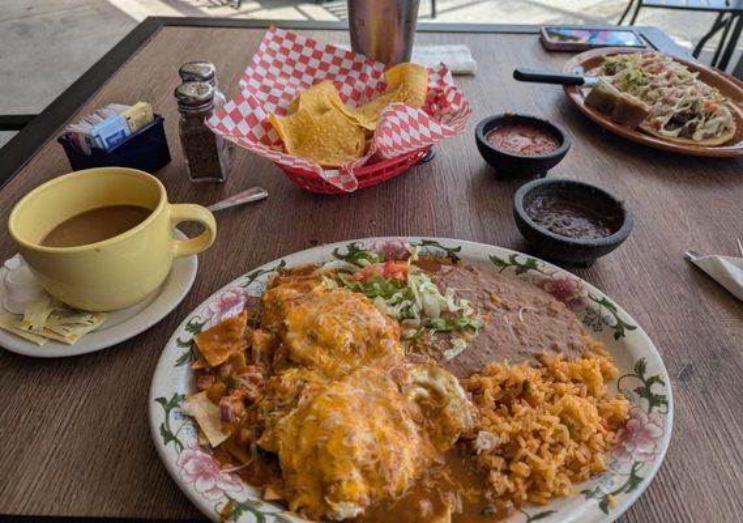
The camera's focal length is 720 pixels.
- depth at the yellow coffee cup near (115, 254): 51.8cm
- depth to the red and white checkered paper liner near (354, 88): 82.6cm
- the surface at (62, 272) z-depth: 51.4cm
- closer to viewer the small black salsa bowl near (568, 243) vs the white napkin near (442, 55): The small black salsa bowl
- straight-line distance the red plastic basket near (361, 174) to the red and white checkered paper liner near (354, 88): 18.2cm
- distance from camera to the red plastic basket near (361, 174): 68.6cm
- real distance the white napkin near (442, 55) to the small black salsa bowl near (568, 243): 44.5cm
